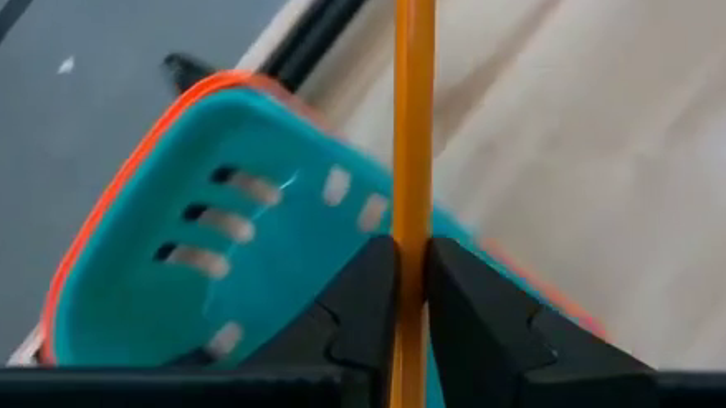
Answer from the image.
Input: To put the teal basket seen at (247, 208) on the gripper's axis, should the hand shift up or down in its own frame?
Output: down
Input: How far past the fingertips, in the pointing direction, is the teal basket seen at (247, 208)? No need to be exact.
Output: 8 inches
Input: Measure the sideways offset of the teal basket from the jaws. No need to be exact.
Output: 3 inches left
